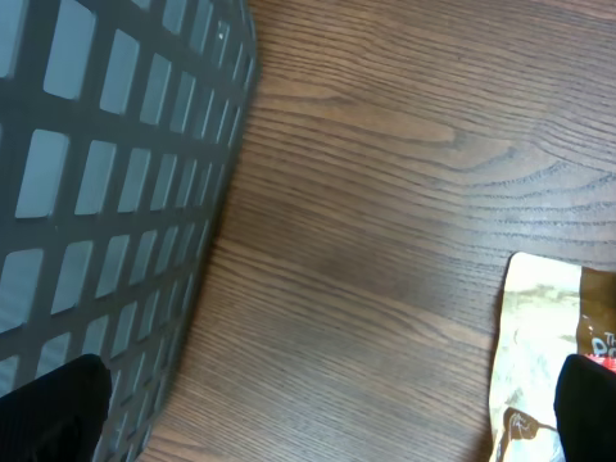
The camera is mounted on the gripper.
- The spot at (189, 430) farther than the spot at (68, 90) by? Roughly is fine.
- 0.21 meters.
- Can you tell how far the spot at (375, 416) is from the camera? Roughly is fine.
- 0.29 meters.
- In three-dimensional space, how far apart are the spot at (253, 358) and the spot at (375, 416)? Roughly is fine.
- 0.10 meters.
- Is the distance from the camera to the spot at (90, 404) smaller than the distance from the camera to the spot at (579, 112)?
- Yes.
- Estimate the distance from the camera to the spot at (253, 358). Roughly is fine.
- 0.31 meters.
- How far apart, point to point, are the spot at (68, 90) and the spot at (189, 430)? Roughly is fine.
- 0.29 meters.
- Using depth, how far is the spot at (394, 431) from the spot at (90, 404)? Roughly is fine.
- 0.25 meters.
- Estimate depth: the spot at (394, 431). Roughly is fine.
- 0.29 meters.
